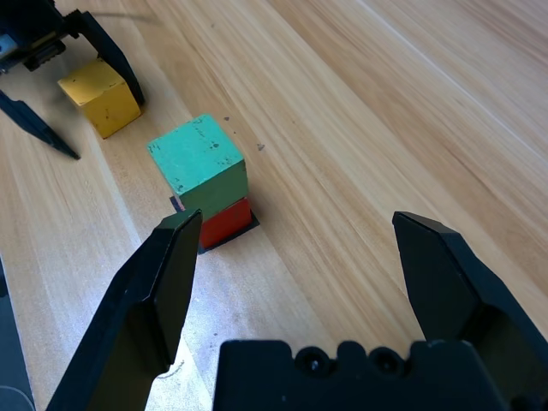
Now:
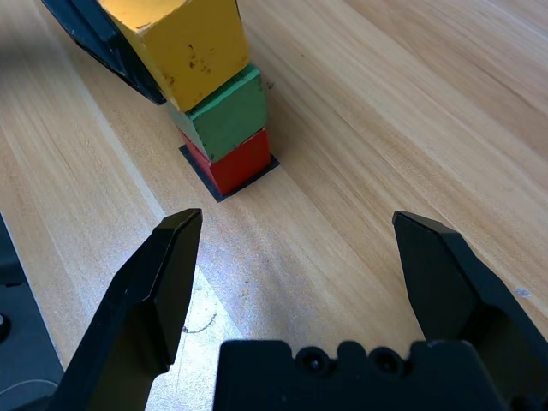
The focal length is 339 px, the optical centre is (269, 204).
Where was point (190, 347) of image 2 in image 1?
[156, 392]
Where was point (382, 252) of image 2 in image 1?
[342, 319]
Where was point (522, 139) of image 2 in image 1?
[480, 224]
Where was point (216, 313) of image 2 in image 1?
[183, 362]
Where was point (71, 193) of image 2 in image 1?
[65, 230]
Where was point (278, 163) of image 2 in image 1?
[258, 223]
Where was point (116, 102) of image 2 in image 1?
[118, 146]
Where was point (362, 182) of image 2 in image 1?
[332, 250]
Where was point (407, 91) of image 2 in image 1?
[383, 167]
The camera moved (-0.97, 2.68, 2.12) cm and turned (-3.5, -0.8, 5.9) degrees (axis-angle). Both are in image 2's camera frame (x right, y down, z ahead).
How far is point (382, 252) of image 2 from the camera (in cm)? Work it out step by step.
Match in image 1: (342, 319)
Lens distortion: small
With the camera's turn undone = (342, 319) rotated by (3.5, 0.8, -5.9) degrees = (356, 289)
Shift in y = 289 - 252 = 37 px
Pixels from centre = 289 - 204 = 85 px
Depth = (focal length × move down - pixels from centre × move ahead) / shift = (339 × 2.68 - 85 × 2.12) / 37 = (908.52 - 180.2) / 37 = 728.32 / 37 = 19.7 cm
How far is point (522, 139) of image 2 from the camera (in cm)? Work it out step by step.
Match in image 1: (480, 224)
Lens distortion: small
With the camera's turn undone = (480, 224) rotated by (3.5, 0.8, -5.9) degrees = (487, 181)
Shift in y = 181 - 139 = 42 px
Pixels from centre = 181 - 204 = -23 px
Depth = (focal length × move down - pixels from centre × move ahead) / shift = (339 × 2.68 - (-23) × 2.12) / 42 = (908.52 - (-48.76)) / 42 = 957.28 / 42 = 22.8 cm
